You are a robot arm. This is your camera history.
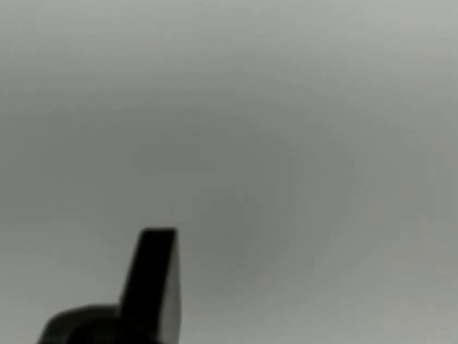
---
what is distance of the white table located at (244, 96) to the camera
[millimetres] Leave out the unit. 344
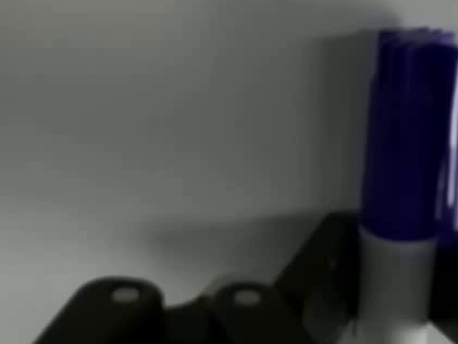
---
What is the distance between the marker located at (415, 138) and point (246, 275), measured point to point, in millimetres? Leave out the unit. 53
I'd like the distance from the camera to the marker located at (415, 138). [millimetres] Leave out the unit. 142
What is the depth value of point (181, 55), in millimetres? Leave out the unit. 153
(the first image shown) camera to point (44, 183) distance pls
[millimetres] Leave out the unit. 346
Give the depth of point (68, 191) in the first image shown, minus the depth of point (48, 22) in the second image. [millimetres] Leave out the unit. 198
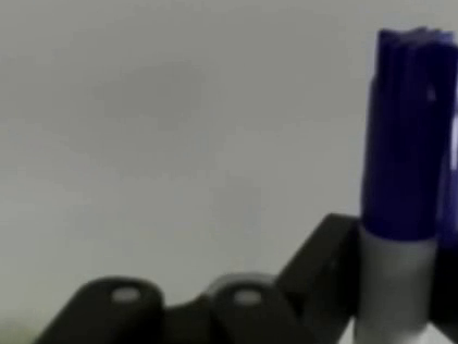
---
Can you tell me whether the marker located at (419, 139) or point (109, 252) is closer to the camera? marker located at (419, 139)
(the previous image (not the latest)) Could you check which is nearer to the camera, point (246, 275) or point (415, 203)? point (415, 203)
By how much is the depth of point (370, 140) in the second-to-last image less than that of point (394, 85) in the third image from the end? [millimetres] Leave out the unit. 199
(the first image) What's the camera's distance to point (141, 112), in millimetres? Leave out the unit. 343
